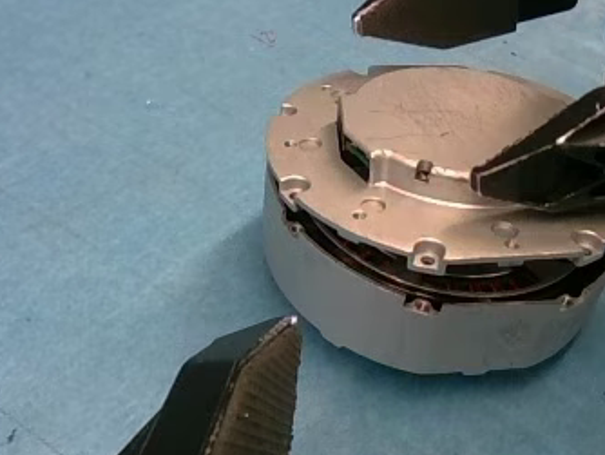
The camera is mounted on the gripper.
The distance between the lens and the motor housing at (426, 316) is 15.4 centimeters.
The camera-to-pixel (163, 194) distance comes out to 21.5 centimeters.
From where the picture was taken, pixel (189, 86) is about 25.8 centimeters away.
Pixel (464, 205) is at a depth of 15.6 centimeters.
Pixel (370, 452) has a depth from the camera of 15.9 centimeters.
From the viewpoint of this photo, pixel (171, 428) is 7.6 centimeters away.
